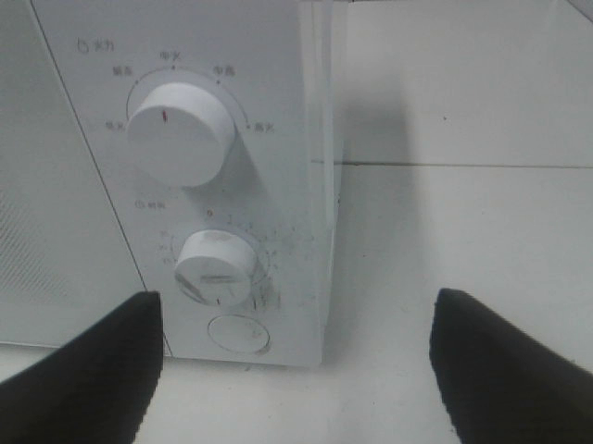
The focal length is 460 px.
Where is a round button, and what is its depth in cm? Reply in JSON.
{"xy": [182, 129], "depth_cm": 16.7}
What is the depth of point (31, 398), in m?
0.071
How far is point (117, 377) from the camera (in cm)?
9.2
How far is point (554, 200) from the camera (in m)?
0.434
